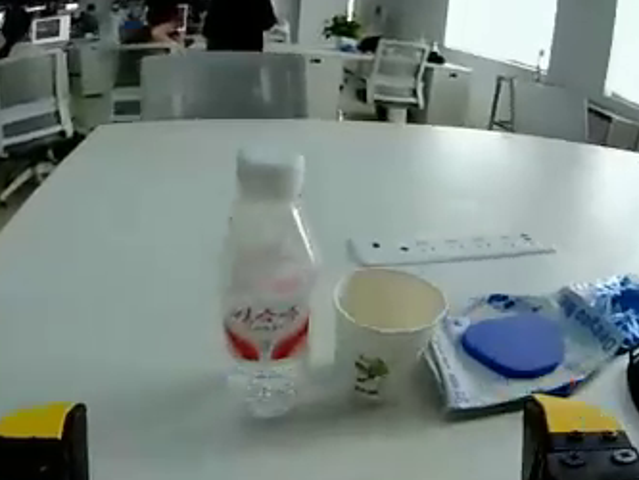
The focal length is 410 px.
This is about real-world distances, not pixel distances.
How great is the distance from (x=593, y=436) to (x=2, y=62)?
98.60 inches

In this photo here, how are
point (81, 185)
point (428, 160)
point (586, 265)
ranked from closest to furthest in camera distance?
point (586, 265), point (81, 185), point (428, 160)

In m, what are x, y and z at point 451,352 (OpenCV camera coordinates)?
(0.107, 0.091, 0.307)

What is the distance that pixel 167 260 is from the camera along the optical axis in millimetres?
402

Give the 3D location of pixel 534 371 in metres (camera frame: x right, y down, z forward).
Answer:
(0.177, 0.108, 0.287)

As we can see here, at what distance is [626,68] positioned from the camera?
77.53 inches

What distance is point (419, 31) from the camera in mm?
4427

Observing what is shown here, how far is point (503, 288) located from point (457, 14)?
4.357 m

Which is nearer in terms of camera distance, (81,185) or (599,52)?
(81,185)

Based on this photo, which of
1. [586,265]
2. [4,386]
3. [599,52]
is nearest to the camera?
[4,386]

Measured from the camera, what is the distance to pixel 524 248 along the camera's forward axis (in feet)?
1.595

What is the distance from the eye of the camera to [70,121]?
1987 mm

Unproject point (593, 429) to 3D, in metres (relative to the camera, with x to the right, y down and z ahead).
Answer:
(0.071, 0.049, 0.078)

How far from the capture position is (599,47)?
2.096 metres

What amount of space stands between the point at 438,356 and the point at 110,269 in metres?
0.320

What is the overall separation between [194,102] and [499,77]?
2.907 meters

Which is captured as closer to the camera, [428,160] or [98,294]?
[98,294]

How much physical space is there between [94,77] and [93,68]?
0.397ft

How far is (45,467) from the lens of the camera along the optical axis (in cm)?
6.3

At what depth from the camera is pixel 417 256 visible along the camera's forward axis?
44.8 centimetres

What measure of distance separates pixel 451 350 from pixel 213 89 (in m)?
0.865

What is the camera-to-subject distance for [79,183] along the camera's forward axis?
546mm

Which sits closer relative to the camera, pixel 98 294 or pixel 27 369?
pixel 27 369
